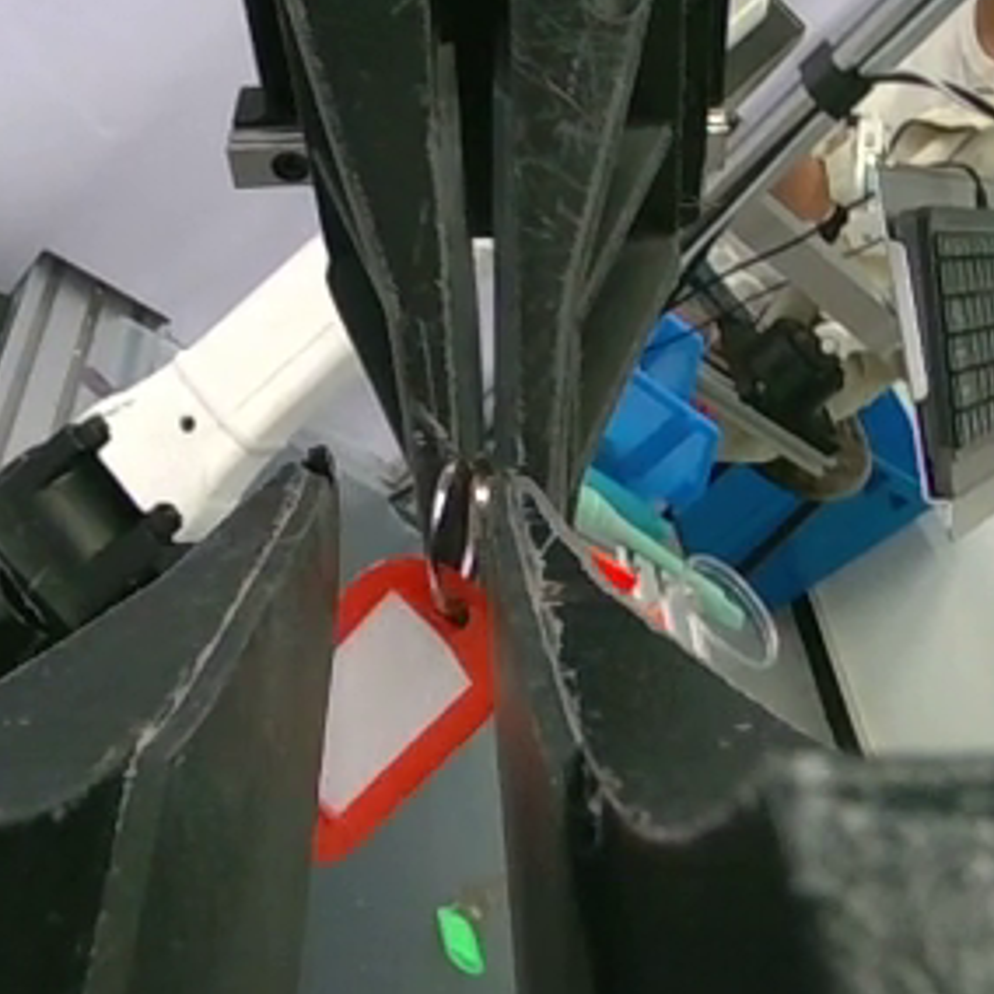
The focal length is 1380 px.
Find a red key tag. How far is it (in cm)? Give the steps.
Pixel: (397, 708)
Endpoints: (398, 811), (426, 561)
Size in the image = √((426 - 398)² + (811 - 561)²) = 252 px
True size ≈ 3.0 cm
Depth = focal length · true size / size in the image = 1380 · 3.0 / 252 = 16.4 cm
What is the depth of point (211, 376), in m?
0.553
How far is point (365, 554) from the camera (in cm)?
88.4
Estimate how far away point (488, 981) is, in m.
0.712
